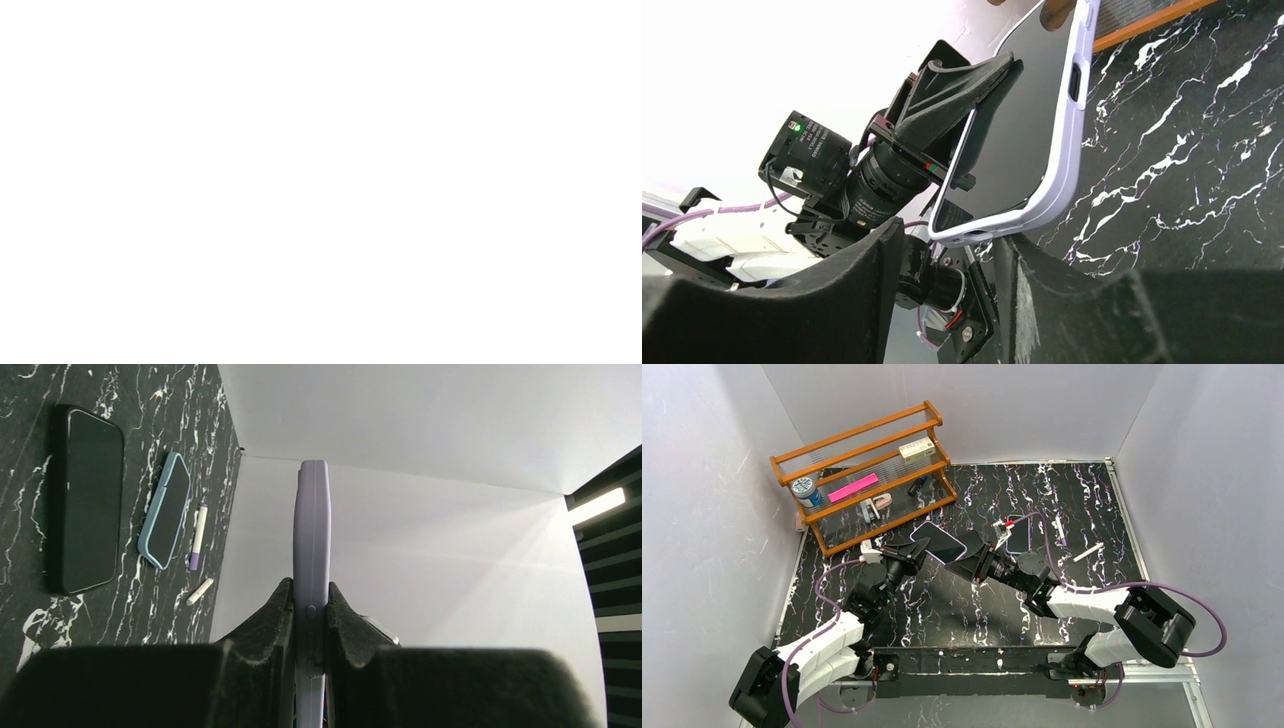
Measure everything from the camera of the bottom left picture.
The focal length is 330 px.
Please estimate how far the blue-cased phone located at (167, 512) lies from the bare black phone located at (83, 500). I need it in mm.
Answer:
roughly 165 millimetres
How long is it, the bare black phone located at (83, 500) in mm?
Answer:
roughly 149 millimetres
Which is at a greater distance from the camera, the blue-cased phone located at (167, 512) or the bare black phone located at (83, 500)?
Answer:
the blue-cased phone
